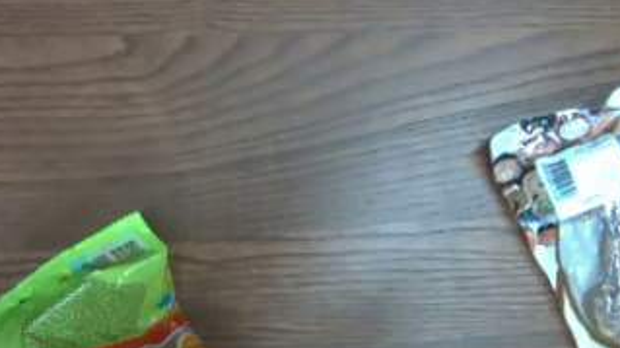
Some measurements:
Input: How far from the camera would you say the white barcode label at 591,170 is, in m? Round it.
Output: Estimated at 0.35 metres.
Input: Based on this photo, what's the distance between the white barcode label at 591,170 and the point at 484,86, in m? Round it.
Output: I get 0.09 metres.
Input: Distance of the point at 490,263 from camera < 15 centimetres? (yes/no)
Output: no
